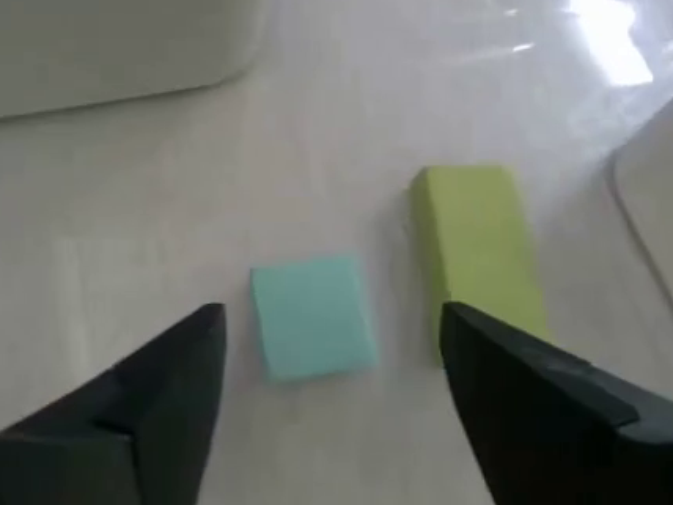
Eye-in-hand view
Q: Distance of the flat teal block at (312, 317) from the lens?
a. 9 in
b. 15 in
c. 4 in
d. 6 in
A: d
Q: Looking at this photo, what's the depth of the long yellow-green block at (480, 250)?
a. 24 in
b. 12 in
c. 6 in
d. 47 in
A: c
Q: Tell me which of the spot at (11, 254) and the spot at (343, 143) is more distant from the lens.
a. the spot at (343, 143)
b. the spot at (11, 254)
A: a
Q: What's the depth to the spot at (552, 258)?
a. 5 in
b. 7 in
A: b
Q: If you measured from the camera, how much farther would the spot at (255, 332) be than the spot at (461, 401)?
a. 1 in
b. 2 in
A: b
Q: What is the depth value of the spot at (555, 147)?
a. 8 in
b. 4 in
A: a
